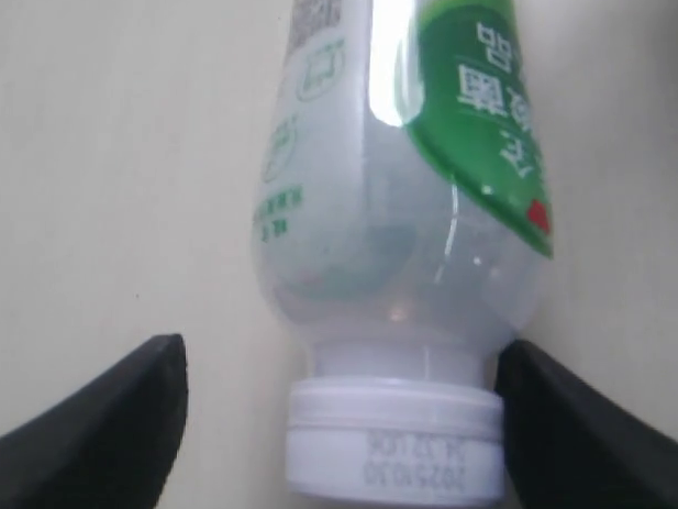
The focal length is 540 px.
Estimate depth: the bottle at 355,245. Give it in metres. Just the number.
0.092

What is the Euclidean distance between the bottle at 355,245 and the spot at pixel 589,135? Give it in metres. Just the number.
0.090

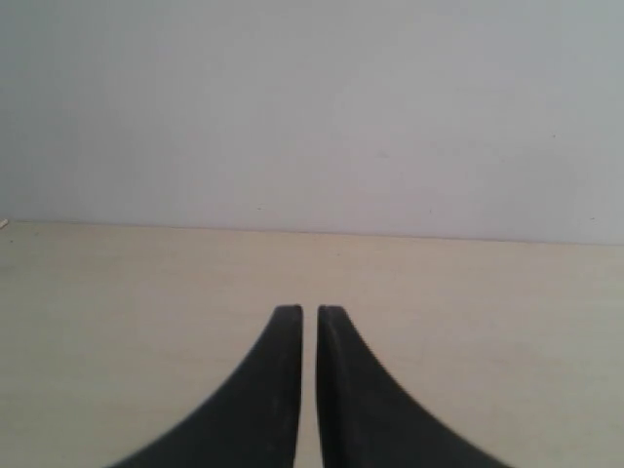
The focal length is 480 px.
Estimate depth: the table at 117,292. Give it in metres. Just the number.
0.538

What is the Euclidean distance between the spot at pixel 306,53 and the table at 117,292? Give it in metres. Just the number.
0.367

